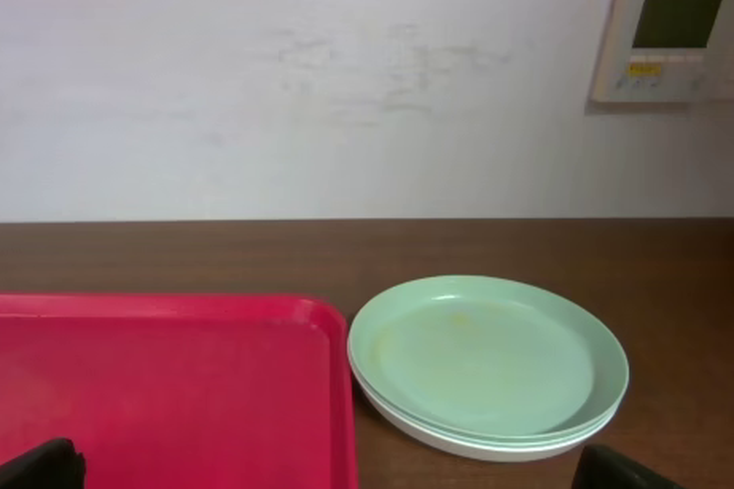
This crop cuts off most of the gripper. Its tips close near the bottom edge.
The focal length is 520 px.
Q1. How far is the green plate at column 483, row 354 from where the fingertips are in mm? Number only.
A1. 321

Q2. How far in front of the tool tip does the red tray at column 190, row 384 sit along the approach axis, ignoring sideways offset in mm? Number only.
A2. 228

Q3. Whether the red tray is to the gripper's right. Answer yes or no.
A3. No

